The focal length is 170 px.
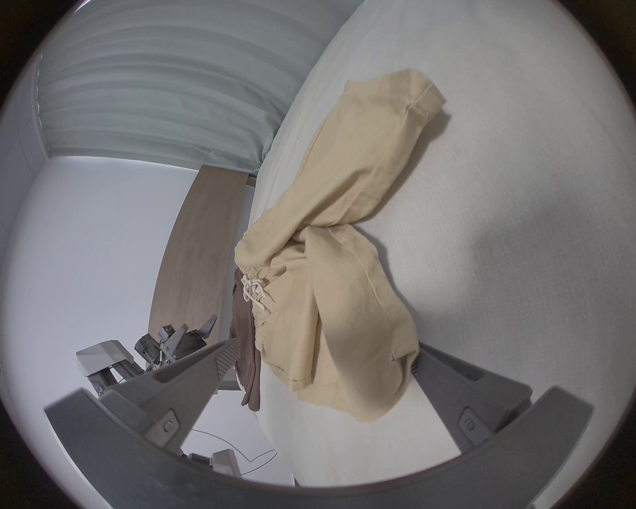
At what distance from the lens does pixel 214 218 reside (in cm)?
100.8

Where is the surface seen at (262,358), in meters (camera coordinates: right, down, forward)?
(-0.109, 0.202, 0.299)

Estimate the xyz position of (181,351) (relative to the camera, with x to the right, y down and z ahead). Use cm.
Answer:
(-27.0, 19.1, 25.6)

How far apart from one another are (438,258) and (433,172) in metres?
0.055

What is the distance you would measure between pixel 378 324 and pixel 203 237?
112.1 centimetres

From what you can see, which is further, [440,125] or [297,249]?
[297,249]

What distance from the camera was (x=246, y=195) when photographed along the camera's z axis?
1224 mm

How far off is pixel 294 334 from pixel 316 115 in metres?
0.425

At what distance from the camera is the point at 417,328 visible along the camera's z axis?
8.9 centimetres

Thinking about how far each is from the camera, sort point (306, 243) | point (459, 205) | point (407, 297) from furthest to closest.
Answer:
point (306, 243) → point (407, 297) → point (459, 205)

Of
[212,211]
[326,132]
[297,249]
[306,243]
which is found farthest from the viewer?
[212,211]

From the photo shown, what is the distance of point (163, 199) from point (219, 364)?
143.8 centimetres

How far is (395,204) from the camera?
0.116 metres

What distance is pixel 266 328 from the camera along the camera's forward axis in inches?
12.70

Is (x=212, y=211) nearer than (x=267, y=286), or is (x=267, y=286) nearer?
(x=267, y=286)

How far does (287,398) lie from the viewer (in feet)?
0.718

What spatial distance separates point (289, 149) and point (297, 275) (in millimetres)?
441

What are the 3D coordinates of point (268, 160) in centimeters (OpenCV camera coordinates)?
(-28.8, -55.1, 90.9)

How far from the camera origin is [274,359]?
0.250 meters

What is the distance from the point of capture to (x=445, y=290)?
0.078 m

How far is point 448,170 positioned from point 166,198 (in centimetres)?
149.5

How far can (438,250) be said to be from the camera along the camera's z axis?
0.085m

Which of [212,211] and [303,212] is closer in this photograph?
[303,212]
